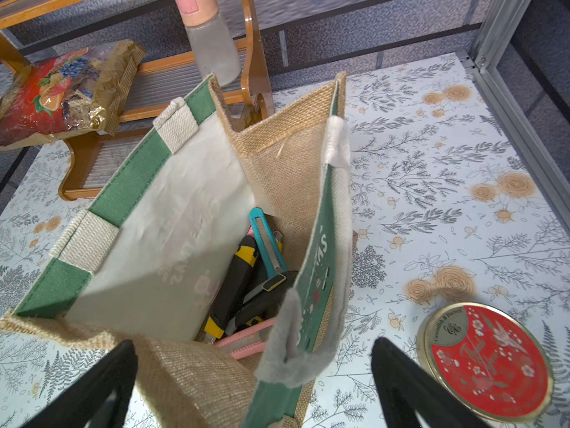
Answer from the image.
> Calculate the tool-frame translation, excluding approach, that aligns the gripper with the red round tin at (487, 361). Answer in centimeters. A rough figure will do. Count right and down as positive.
[23, 14]
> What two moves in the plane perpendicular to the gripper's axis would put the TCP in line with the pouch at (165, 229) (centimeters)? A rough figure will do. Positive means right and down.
[-9, 4]
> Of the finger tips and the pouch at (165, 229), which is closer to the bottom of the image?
the finger tips
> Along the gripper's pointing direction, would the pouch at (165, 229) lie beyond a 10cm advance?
yes
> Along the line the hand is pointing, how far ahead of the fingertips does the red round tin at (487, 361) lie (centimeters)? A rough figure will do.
9
